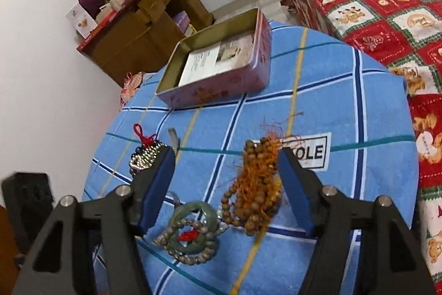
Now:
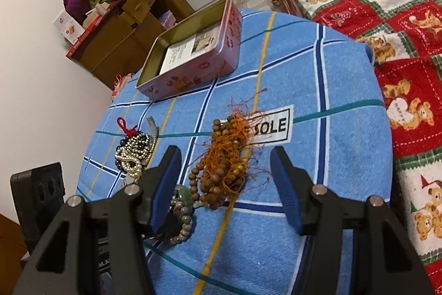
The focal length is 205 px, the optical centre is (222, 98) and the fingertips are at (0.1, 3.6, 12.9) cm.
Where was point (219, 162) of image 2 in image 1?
[257, 189]
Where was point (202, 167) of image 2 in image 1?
[235, 190]
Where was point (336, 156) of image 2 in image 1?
[371, 188]
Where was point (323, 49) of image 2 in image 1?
[362, 78]
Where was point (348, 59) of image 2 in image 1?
[387, 92]
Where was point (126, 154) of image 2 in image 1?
[142, 164]
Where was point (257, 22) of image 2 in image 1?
[289, 38]
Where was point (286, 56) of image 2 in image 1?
[323, 80]
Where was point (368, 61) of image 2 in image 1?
[405, 96]
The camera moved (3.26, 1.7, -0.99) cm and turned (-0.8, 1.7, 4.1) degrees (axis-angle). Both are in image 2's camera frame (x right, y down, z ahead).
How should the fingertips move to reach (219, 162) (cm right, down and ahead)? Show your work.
Match in image 1: (257, 189)
Lens distortion: too large to triangulate
Depth by eye ≈ 17.0 cm
Right of the camera ≈ -0.3 cm
Down from the camera ≈ 5.5 cm
From the fingertips = (right, down, depth) - fingertips = (-0.3, 5.5, 17.0) - (0.1, 3.6, 12.9) = (-0.4, 1.9, 4.1) cm
Between the fingers? no
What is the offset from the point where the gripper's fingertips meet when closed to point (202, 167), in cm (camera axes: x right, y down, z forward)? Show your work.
Match in image 1: (235, 190)
Lens distortion: too large to triangulate
Depth by eye ≈ 18.9 cm
Right of the camera ≈ -1.9 cm
Down from the camera ≈ 6.7 cm
From the fingertips = (right, down, depth) - fingertips = (-1.9, 6.7, 18.9) - (0.1, 3.6, 12.9) = (-2.0, 3.1, 6.0) cm
Between the fingers? no
